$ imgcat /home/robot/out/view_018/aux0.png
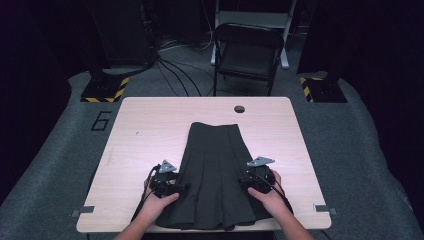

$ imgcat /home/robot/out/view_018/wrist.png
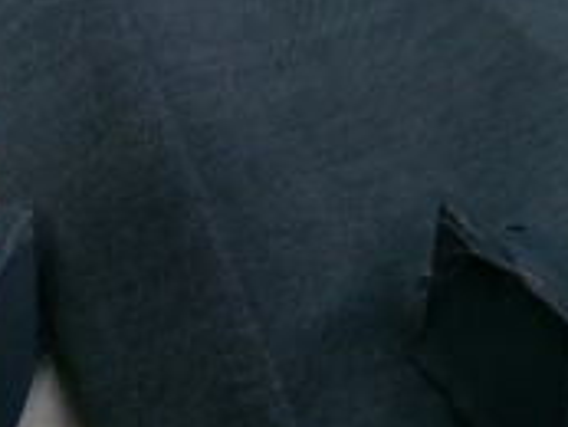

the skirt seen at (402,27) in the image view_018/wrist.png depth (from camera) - 140 millimetres.
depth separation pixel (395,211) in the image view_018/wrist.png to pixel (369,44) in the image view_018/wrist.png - 22 millimetres.
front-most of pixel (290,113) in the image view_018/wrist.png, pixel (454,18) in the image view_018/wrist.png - Pixel (290,113) in the image view_018/wrist.png.
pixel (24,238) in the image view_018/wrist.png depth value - 82 millimetres.
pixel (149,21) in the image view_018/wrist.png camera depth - 123 millimetres.
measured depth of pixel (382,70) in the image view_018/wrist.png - 132 millimetres.
